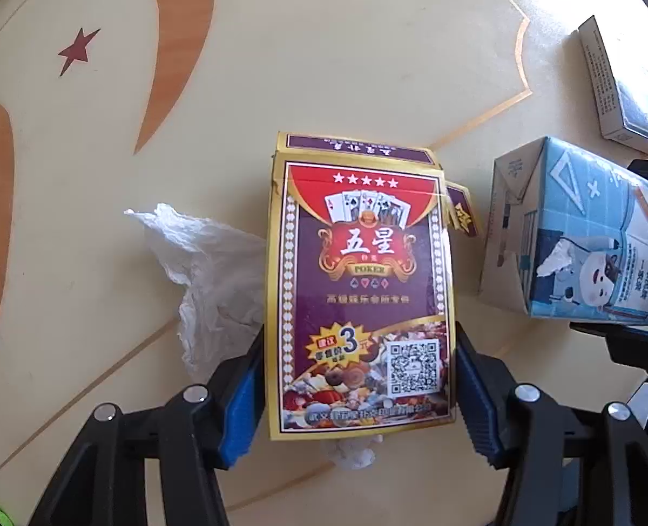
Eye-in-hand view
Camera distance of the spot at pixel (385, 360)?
9.3 cm
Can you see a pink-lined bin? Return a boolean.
False
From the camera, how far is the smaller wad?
11.8 cm
